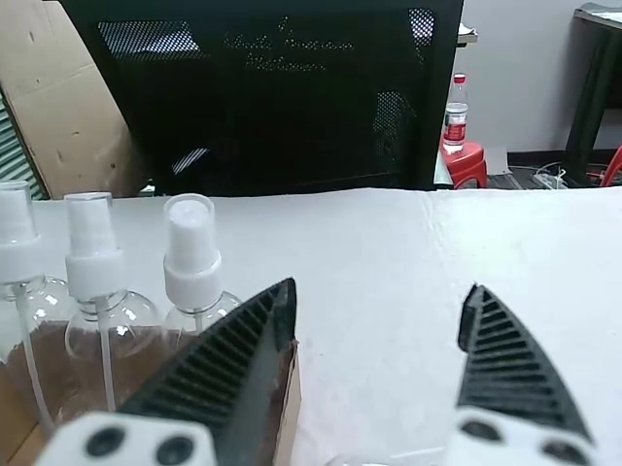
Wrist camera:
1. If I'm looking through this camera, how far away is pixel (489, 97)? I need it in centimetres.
~194.9 cm
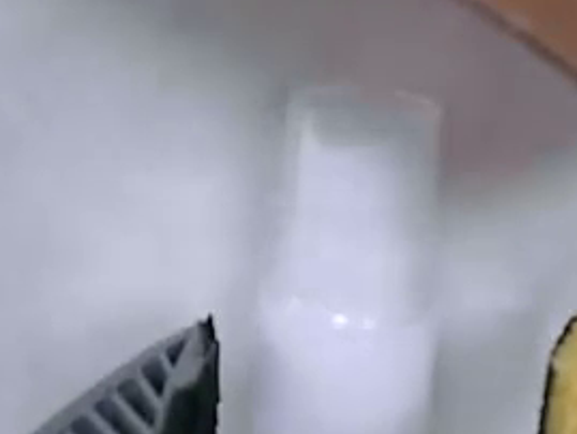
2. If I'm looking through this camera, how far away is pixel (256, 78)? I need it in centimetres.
~13.1 cm
